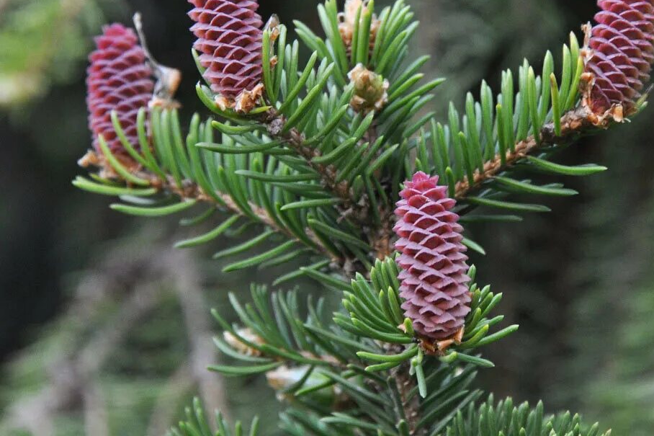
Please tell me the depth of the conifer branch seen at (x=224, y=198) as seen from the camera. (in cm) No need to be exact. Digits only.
29

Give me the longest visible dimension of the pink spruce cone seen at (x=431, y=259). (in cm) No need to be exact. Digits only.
3

